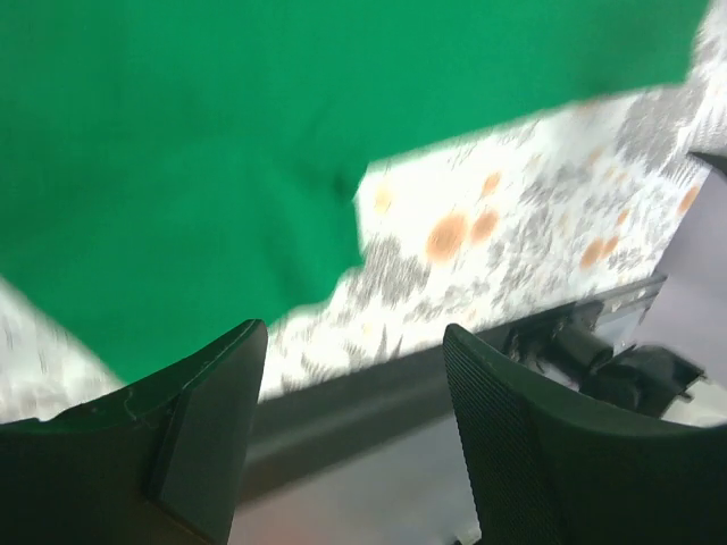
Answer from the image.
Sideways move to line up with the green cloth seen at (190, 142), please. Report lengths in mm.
73 mm to the left
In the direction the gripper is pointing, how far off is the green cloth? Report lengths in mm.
approx. 91 mm
